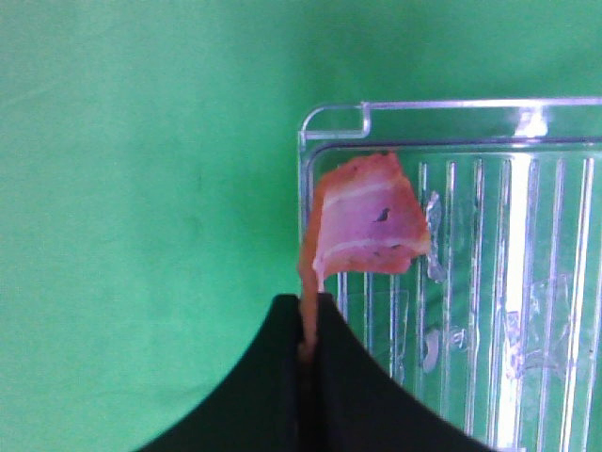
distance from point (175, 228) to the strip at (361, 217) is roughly 0.076 m
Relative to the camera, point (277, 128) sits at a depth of 0.186 m.
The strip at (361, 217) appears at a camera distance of 0.185 m.
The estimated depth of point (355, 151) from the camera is 0.187 m.
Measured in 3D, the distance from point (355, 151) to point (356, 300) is 0.063 m.
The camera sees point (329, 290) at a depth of 0.197 m.
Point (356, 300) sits 0.198 m from the camera.
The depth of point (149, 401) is 0.204 m.
